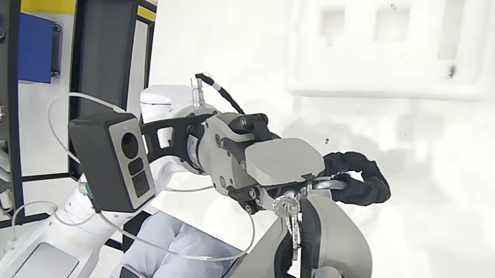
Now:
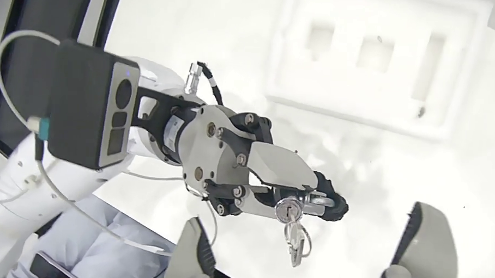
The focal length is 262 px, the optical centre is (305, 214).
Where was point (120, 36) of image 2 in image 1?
[160, 67]
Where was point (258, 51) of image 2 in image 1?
[277, 51]
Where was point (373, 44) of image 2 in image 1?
[388, 14]
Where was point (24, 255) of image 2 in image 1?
[112, 269]
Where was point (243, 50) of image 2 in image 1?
[264, 53]
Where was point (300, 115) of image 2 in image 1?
[326, 103]
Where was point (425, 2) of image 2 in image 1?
out of view
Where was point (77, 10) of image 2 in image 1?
[125, 53]
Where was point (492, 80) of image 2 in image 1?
out of view
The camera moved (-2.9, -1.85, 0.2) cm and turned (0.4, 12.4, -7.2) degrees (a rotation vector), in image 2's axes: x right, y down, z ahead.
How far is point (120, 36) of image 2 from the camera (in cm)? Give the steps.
Same point in image 1: (160, 67)
Lens distortion: too large to triangulate
Depth by eye: about 49.8 cm
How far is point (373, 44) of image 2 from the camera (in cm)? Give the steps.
Same point in image 1: (388, 14)
Lens distortion: too large to triangulate
Depth by eye: about 39.2 cm
